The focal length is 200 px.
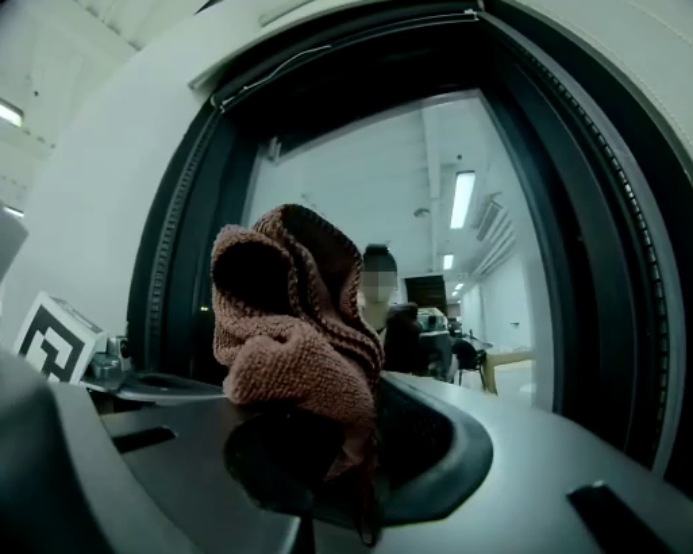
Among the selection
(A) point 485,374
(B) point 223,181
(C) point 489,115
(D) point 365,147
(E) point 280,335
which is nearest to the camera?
(E) point 280,335

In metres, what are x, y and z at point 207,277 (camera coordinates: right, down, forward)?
(-0.316, 0.002, 0.423)

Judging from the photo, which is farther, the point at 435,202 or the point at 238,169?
the point at 435,202

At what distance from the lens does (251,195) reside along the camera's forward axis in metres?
0.56

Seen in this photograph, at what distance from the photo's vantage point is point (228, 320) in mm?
70

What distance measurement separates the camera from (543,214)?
22.7cm

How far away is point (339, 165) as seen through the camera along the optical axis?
2079 mm

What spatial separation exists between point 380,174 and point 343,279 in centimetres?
239.8

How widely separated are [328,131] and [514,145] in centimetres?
50.7

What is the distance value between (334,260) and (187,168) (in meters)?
0.52

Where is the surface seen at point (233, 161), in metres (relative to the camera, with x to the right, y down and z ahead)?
(-0.317, -0.314, 0.486)

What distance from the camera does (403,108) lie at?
45.6 centimetres

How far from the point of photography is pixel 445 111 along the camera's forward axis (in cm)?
128.8

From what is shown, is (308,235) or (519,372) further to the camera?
(519,372)

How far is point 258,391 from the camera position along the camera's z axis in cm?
5.4

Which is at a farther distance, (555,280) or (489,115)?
(489,115)

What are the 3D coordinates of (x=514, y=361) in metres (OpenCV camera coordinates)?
(2.632, 1.365, 2.501)

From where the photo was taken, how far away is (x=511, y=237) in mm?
2661

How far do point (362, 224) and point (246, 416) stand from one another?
3.33 m

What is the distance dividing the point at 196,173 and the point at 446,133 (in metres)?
1.97

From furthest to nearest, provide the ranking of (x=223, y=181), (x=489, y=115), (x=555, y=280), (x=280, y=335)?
(x=223, y=181)
(x=489, y=115)
(x=555, y=280)
(x=280, y=335)

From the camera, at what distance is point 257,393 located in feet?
0.18

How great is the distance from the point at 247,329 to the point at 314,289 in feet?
0.09
